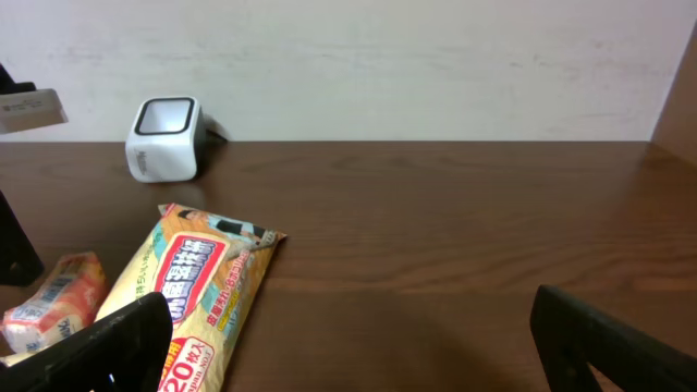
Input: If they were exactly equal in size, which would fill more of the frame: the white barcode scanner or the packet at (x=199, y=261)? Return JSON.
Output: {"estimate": "the packet"}
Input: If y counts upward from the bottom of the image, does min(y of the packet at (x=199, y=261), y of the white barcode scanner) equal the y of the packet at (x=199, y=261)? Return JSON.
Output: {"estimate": "yes"}
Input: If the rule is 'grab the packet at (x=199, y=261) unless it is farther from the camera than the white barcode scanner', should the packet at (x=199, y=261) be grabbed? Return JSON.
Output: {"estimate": "yes"}
